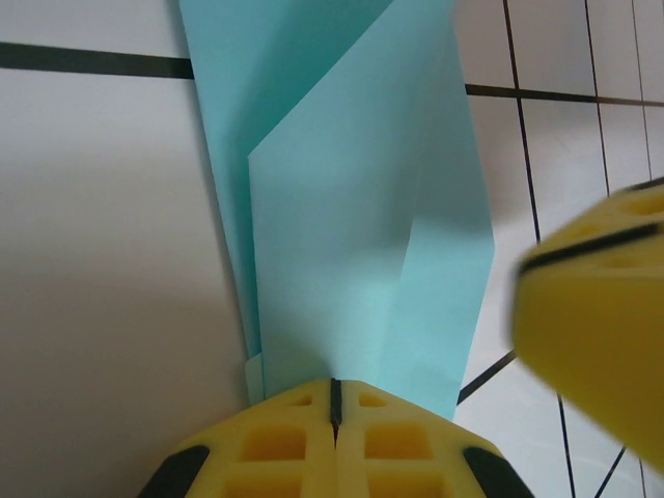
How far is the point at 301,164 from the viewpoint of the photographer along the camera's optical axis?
9.0 centimetres

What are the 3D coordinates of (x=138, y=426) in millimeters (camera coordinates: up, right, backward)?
(-31, -34, -71)

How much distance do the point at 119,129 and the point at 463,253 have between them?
104 mm

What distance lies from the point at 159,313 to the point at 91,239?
17 mm

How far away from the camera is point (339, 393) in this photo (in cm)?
8.3

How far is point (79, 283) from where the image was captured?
0.067 metres

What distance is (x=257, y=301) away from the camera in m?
0.085

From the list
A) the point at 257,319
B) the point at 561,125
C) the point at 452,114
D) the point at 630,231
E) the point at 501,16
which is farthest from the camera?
the point at 561,125

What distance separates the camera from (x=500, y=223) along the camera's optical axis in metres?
0.155

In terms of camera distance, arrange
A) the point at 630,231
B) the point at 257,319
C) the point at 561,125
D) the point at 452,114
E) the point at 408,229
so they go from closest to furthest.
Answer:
the point at 630,231 → the point at 257,319 → the point at 408,229 → the point at 452,114 → the point at 561,125

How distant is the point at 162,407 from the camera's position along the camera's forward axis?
0.074 metres

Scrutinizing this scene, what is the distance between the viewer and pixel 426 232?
0.122 meters

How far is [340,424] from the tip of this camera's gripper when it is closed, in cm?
2.3

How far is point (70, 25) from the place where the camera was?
0.067m

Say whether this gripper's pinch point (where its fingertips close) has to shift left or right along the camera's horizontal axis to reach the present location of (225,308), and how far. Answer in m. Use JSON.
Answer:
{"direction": "left", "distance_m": 0.022}

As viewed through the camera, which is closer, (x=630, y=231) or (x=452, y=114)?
(x=630, y=231)

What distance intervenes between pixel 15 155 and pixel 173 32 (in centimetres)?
3.6

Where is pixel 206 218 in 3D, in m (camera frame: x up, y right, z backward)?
(0.007, -0.024, -0.081)

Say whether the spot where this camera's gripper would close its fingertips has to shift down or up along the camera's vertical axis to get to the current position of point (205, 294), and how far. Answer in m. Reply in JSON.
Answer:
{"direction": "up", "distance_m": 0.026}

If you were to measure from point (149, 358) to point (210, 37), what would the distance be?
6.3 cm

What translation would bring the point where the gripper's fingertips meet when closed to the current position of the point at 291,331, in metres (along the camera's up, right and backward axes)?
(0.017, -0.010, 0.006)

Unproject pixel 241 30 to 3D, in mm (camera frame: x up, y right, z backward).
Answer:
(47, -19, -86)

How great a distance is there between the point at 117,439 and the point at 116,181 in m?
0.044

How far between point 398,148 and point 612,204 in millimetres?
52

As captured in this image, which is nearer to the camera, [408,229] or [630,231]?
[630,231]

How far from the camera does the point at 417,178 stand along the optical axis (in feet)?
0.388

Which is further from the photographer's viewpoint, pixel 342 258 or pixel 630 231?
pixel 342 258
